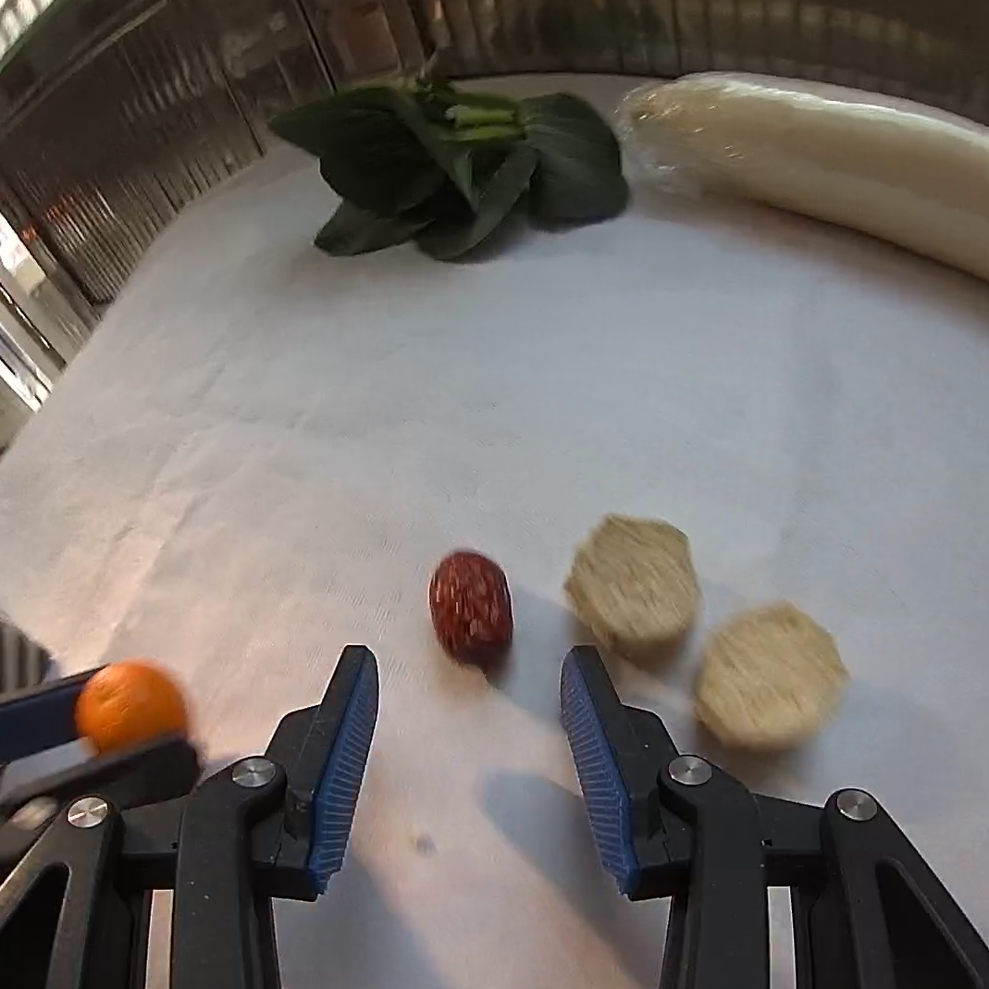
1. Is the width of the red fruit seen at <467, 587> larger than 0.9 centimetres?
yes
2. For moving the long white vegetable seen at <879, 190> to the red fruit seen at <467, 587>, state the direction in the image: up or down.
down
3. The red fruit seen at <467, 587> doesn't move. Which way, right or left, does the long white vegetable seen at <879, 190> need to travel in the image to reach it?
left
